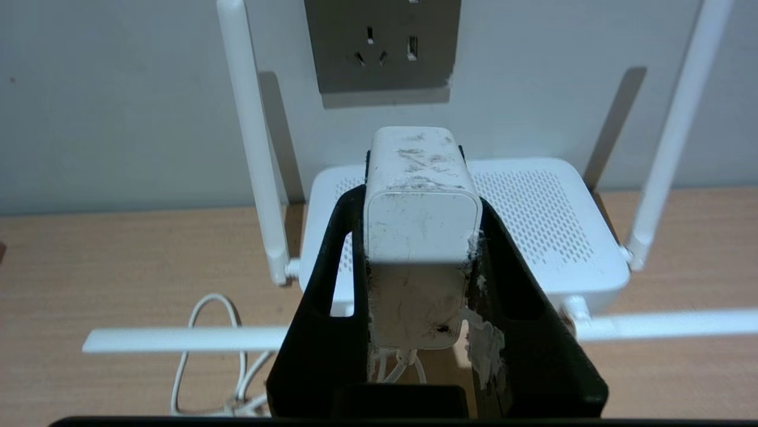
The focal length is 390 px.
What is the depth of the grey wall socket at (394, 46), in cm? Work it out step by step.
Actual span ~ 8.6 cm
Opposite edges: (312, 46), (455, 46)
Span in the image = 455 - 312 = 143 px
Distance = focal length * actual span / span in the image = 390 * 8.6 / 143 = 23.5 cm
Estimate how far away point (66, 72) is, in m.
0.243
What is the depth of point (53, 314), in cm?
26.3
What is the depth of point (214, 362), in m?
0.229
